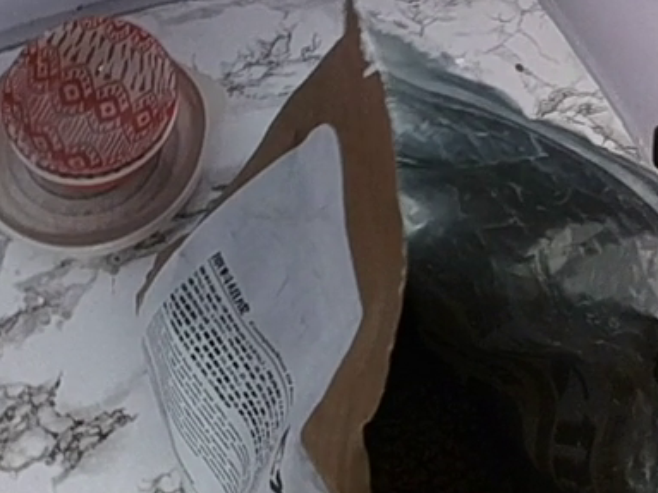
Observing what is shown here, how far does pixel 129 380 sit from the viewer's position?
36.9 centimetres

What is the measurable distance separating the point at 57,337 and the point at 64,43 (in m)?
0.199

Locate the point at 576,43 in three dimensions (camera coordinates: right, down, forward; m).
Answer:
(0.299, -0.250, 0.635)

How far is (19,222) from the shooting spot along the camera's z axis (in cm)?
37.3

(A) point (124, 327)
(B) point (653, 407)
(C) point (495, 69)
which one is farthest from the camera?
(C) point (495, 69)

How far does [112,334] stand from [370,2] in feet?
1.277

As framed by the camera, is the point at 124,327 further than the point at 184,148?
No

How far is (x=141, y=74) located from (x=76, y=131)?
6.1cm

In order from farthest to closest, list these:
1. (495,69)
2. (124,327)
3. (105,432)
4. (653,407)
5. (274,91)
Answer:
1. (495,69)
2. (274,91)
3. (124,327)
4. (105,432)
5. (653,407)

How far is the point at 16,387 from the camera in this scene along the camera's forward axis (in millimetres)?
347

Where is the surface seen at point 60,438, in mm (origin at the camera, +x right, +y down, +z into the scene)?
(-179, 126, 344)

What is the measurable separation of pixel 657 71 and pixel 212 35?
48.9 cm

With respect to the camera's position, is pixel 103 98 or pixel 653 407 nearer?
pixel 653 407

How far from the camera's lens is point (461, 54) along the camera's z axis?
547mm

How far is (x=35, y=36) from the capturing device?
44.7 centimetres

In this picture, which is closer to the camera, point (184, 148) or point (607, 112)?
point (184, 148)

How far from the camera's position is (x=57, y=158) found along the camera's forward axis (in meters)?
0.363

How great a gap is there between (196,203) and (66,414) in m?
0.178

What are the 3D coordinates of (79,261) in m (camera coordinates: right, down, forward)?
(-0.177, 0.011, 0.388)

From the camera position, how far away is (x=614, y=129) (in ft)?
1.862

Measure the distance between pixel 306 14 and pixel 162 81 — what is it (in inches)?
7.72

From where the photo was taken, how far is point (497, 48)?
0.561 meters

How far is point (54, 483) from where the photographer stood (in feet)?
1.090
